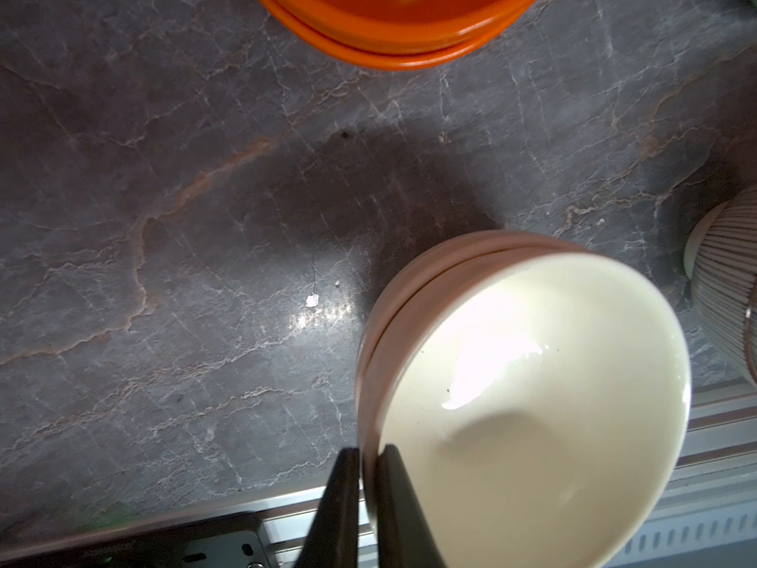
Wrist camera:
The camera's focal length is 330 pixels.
What's the fingertip-to-target distance if the target is the orange bowl at <428, 22> in m? Digits only.
0.110
How much approach distance remains between the fingertips and the cream bowl at <526, 382> in m? Digits only.
0.049
Relative to the hand, does the cream bowl at <526, 382> fall on the left or right?
right
